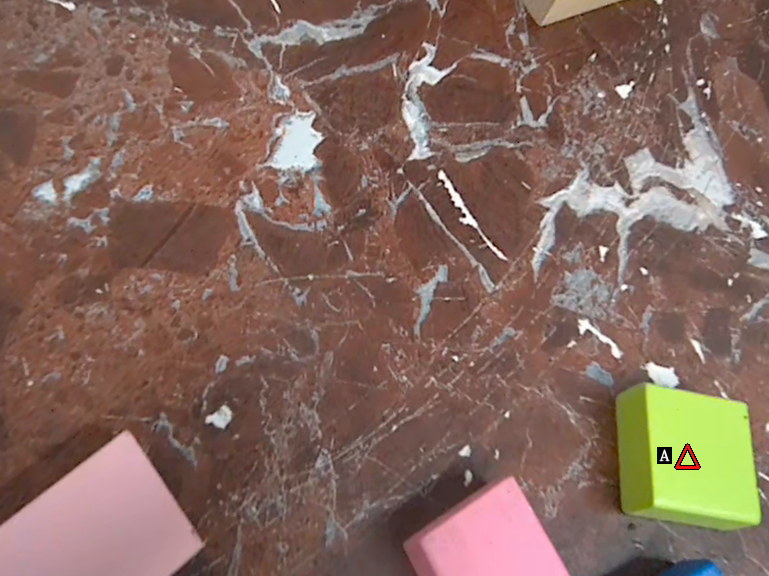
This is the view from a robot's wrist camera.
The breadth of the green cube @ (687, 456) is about 3 centimetres.
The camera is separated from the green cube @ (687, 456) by 20 centimetres.
